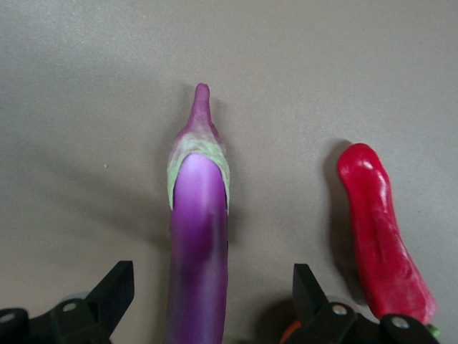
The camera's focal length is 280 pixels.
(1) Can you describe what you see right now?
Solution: I see a purple eggplant and a red pepper lying on a plain grayish surface, with two black gripper fingers at the bottom edge and a bit of something orange near the right one.
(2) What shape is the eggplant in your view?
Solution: It is long and cylindrical, with a narrow, tapering stem end.
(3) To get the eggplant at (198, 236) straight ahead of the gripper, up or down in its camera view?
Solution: Up
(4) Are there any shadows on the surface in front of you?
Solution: Yes, there are.
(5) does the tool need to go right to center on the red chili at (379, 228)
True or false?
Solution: True
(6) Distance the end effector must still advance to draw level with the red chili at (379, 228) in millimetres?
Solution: 9 mm
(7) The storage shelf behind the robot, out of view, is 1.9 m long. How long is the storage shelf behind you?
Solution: The storage shelf is 1.9 m long.
